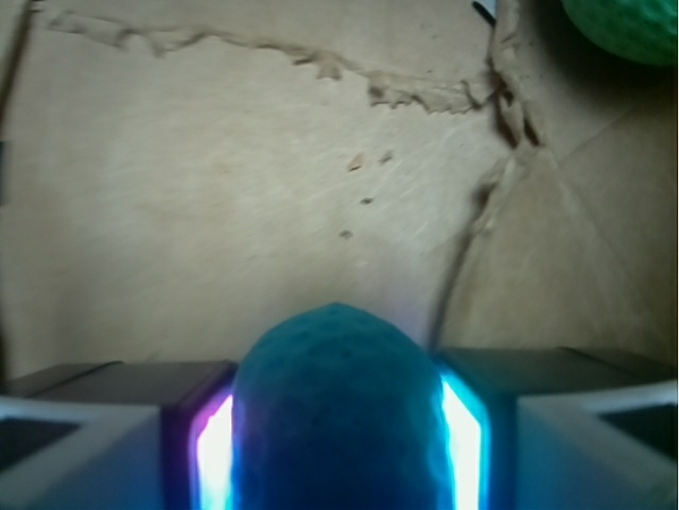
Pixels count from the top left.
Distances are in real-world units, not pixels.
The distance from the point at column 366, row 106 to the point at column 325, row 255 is 31 mm.
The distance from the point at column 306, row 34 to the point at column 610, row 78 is 64 mm.
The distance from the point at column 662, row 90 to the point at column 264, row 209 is 89 mm.
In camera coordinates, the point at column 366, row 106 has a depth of 70 mm.
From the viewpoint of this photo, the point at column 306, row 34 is 69 mm away.
